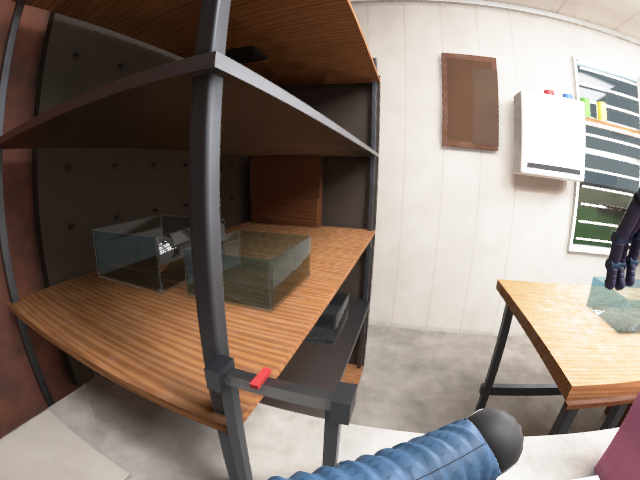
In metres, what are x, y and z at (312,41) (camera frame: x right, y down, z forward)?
(-0.031, -0.812, 1.125)

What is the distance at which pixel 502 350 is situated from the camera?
4.643 ft

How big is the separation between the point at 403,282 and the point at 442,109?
150.0 centimetres

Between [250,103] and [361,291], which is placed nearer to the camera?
[250,103]

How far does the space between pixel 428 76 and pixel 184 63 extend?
253.1 cm

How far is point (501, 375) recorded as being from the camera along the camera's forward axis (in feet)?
6.327

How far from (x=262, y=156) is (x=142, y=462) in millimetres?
1735

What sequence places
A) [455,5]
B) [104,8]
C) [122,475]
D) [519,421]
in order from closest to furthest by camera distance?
[122,475], [104,8], [519,421], [455,5]

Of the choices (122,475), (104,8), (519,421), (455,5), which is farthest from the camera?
(455,5)

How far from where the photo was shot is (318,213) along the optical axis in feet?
6.160

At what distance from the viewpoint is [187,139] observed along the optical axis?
90.4 cm

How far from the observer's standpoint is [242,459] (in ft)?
1.190

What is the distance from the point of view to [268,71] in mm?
1525

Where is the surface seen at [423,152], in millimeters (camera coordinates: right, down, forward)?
(841, -711, 2422)

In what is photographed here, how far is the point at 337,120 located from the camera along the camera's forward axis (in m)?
1.805

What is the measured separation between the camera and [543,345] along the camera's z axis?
0.805m

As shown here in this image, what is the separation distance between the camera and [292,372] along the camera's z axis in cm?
119.8

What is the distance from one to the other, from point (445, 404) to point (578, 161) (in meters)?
2.029

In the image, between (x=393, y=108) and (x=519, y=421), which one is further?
(x=393, y=108)

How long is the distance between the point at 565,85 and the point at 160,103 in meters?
3.011

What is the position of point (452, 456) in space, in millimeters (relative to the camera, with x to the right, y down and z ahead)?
(113, 184, 210)

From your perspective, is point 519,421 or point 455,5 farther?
point 455,5

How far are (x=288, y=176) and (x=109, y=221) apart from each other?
1.093 metres
